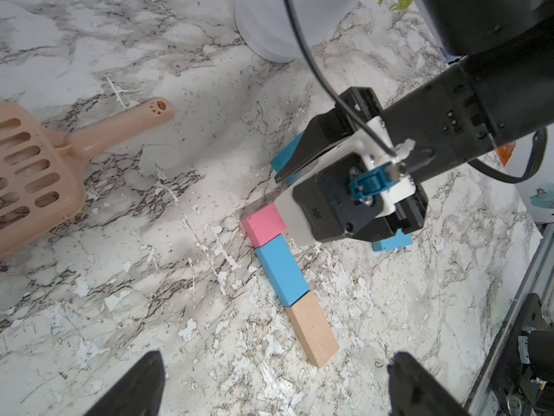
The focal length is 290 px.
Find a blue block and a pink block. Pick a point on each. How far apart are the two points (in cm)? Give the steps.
Blue block: pixel (275, 256), depth ≈ 27.1 cm
Pink block: pixel (264, 225), depth ≈ 27.4 cm
Gap across the image ≈ 2.9 cm
Depth gap = 27.4 − 27.1 = 0.3 cm
Total distance = √(gap across the image² + depth gap²) = √(2.9² + 0.3²) = 2.9 cm
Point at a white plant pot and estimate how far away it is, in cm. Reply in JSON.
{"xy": [323, 4], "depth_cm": 26.2}
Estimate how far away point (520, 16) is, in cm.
11.7
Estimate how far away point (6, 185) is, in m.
0.187
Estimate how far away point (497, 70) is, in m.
0.143
